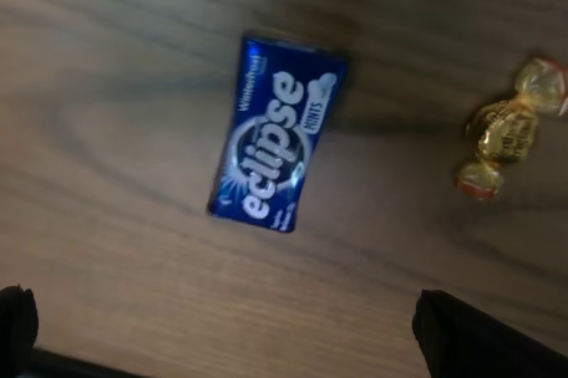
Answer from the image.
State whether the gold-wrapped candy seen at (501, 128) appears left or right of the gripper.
Right.
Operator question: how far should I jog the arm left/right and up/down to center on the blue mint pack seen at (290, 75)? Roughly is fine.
Right by 2 cm, up by 3 cm.
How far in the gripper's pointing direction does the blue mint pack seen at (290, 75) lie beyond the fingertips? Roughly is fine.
8 cm.
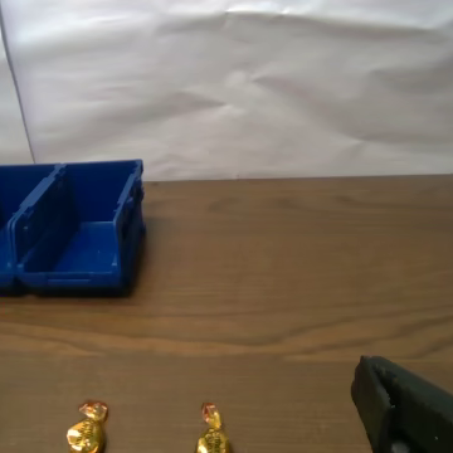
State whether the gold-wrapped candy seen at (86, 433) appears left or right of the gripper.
Left.
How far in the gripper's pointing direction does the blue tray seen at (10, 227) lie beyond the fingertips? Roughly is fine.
25 cm.
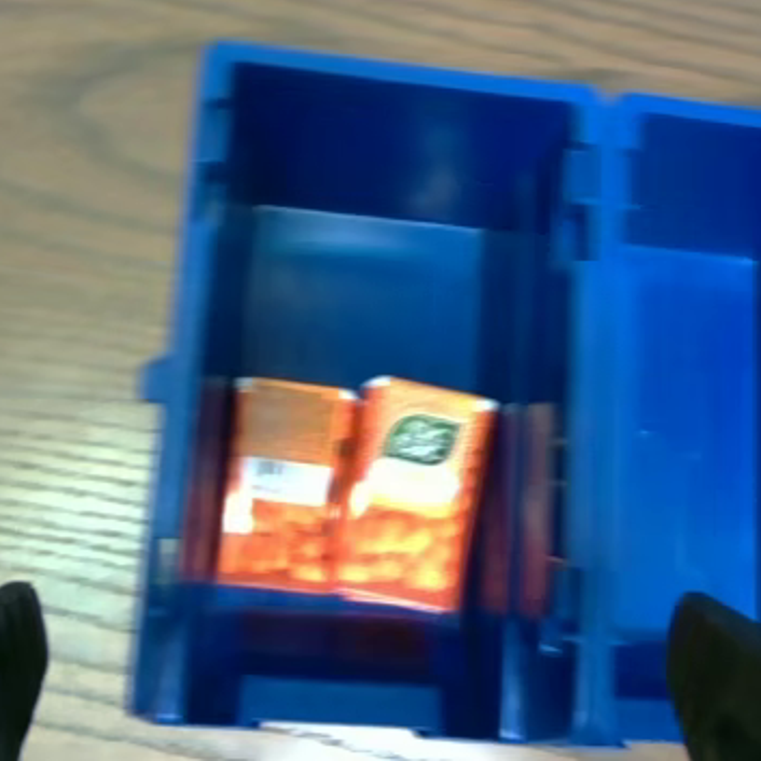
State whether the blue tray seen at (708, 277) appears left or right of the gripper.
Right.
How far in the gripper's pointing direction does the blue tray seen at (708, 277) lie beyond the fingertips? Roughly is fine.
18 cm.
